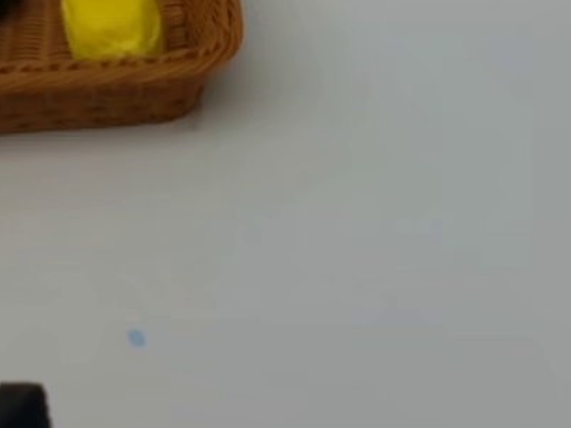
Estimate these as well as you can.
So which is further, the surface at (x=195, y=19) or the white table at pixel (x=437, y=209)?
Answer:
The surface at (x=195, y=19).
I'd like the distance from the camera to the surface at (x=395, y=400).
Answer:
16.5 inches.
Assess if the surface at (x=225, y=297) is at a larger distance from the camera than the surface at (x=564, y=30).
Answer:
No.
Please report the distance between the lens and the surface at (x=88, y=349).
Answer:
17.5 inches.
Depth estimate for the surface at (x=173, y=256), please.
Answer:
19.0 inches.
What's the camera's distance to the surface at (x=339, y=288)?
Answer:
18.4 inches.
